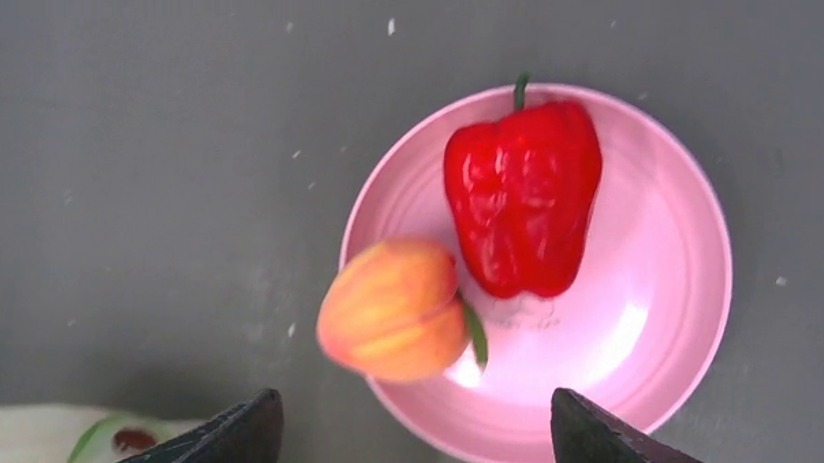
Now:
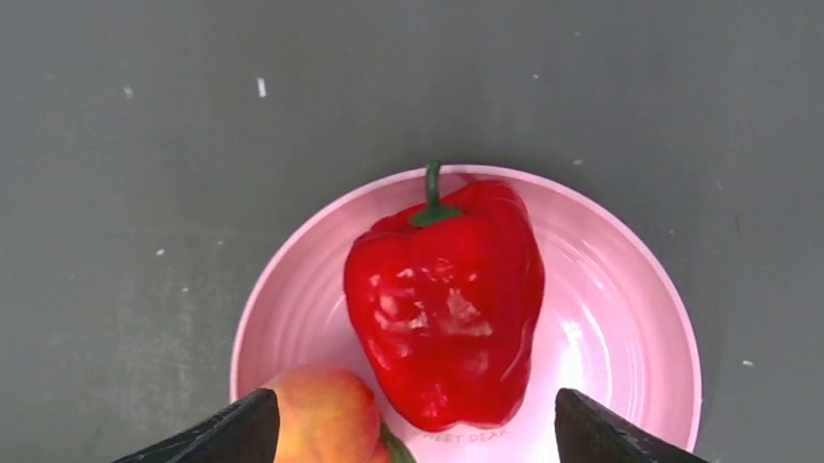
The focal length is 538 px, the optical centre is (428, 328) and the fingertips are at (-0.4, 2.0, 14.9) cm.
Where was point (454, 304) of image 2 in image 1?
[527, 181]
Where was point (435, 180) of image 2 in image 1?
[522, 89]
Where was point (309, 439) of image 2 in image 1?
[403, 274]
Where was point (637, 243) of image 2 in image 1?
[686, 158]
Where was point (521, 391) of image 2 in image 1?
[575, 264]
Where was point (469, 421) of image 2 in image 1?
[531, 289]
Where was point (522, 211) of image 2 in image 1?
[589, 116]
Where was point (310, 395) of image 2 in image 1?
[407, 247]
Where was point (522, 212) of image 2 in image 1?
[589, 116]
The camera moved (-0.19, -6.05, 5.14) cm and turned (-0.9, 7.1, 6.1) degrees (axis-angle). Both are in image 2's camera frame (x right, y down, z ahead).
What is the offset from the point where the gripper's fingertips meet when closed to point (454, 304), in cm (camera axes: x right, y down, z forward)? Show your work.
Same point in image 1: (527, 181)
Lens distortion: small
Without the rotation = (527, 181) rotated by (0.9, -7.1, -6.1) degrees = (443, 168)
Shift in y = 168 - 304 = -136 px
Pixels from centre = 168 - 328 = -160 px
Depth = (focal length * move down - pixels from centre * move ahead) / shift = (538 * (-6.05) - (-160) * 5.14) / (-136) = (-3254.9 - (-822.4)) / (-136) = -2432.5 / (-136) = 17.9 cm
Right of the camera = (x - centre x) * depth / focal length = (454 - 428) * 17.9 / 538 = 0.9 cm
Down from the camera = (y - centre y) * depth / focal length = (304 - 328) * 17.9 / 538 = -0.8 cm
From the fingertips = (right, down, depth) - fingertips = (0.9, -0.8, 17.9) - (-0.4, 2.0, 14.9) = (1.3, -2.8, 3.0) cm
If I closed now, would that point be between the fingertips? no
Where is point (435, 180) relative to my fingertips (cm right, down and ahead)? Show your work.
Same point in image 1: (522, 89)
Lens distortion: small
Without the rotation = (522, 89) rotated by (0.9, -7.1, -6.1) degrees = (429, 76)
Shift in y = 76 - 180 = -104 px
Pixels from centre = 76 - 328 = -252 px
Depth = (focal length * move down - pixels from centre * move ahead) / shift = (538 * (-6.05) - (-252) * 5.14) / (-104) = (-3254.9 - (-1295.28)) / (-104) = -1959.62 / (-104) = 18.8 cm
Right of the camera = (x - centre x) * depth / focal length = (435 - 428) * 18.8 / 538 = 0.2 cm
Down from the camera = (y - centre y) * depth / focal length = (180 - 328) * 18.8 / 538 = -5.2 cm
From the fingertips = (right, down, depth) - fingertips = (0.2, -5.2, 18.8) - (-0.4, 2.0, 14.9) = (0.6, -7.2, 3.9) cm
If I closed now, would that point be between the fingertips? no
